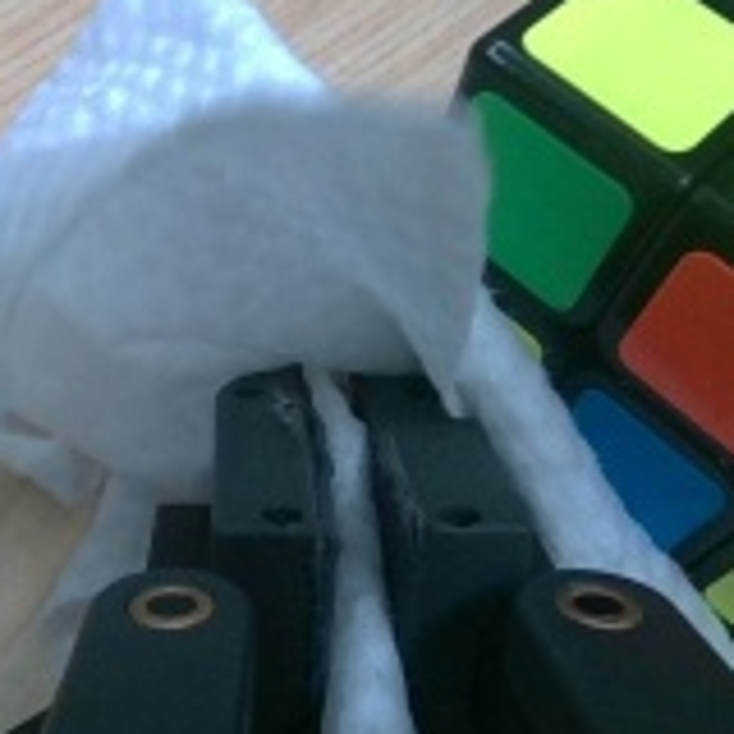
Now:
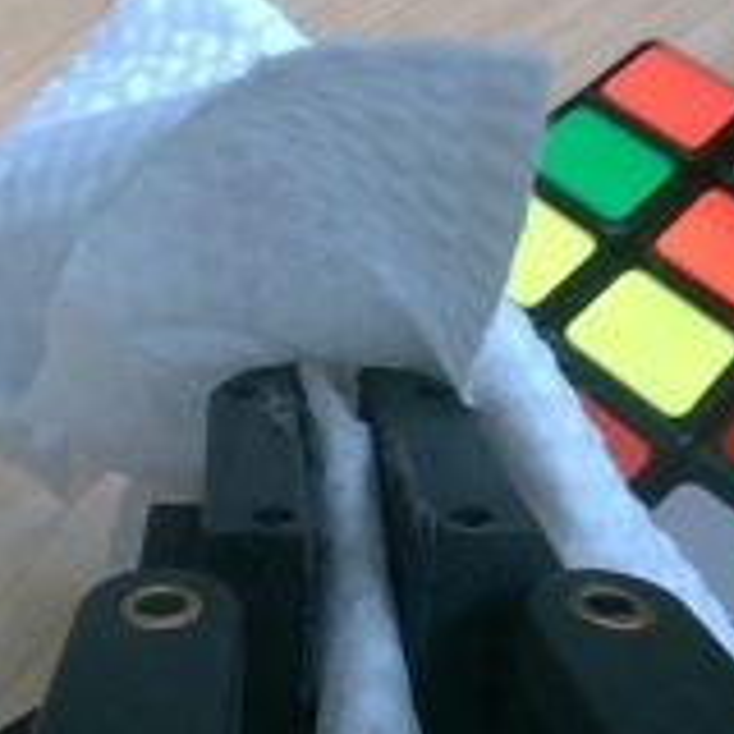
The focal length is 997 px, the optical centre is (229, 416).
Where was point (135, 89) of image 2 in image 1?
moved
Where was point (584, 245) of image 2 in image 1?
out of view
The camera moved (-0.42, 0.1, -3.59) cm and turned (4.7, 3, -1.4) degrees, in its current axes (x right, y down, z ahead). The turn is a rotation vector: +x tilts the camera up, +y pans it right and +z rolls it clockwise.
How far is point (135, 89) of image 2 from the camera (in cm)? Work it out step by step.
Match in image 1: it moved, so can't triangulate
Depth by eye ~ 8.9 cm
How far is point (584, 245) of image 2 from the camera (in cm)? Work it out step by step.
Match in image 1: out of view, so can't triangulate
Depth by eye ~ 10.9 cm
